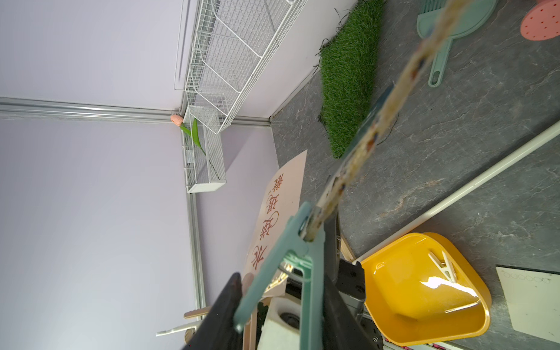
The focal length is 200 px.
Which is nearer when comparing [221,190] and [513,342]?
[513,342]

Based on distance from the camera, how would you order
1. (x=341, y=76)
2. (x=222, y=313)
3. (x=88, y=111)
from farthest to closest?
(x=88, y=111)
(x=341, y=76)
(x=222, y=313)

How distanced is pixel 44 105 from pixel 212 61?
1.795 feet

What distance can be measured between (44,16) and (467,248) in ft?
2.991

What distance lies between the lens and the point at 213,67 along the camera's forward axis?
1.893ft

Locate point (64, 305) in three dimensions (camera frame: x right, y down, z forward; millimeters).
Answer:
(-596, 335, 562)

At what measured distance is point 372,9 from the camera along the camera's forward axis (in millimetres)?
458

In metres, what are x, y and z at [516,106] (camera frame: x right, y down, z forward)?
(0.371, -0.100, 0.321)

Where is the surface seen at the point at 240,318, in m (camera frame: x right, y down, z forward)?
(-0.014, 0.047, 0.073)

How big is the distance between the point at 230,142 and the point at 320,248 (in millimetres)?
862

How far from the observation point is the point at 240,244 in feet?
2.699

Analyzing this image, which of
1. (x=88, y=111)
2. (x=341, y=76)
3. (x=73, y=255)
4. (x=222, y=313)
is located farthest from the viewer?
(x=88, y=111)

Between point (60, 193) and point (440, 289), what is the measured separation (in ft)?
3.349

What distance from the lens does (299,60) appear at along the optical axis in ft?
2.069

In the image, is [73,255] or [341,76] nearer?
[341,76]

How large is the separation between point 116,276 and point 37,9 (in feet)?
2.086

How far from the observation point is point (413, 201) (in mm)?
459

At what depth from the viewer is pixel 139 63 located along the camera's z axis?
21.12 inches

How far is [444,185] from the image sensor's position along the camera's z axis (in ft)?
1.340

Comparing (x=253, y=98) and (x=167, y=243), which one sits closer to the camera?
(x=167, y=243)

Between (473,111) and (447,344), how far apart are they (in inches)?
17.13

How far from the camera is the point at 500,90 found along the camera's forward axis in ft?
1.094

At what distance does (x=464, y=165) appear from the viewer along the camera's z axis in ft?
1.248
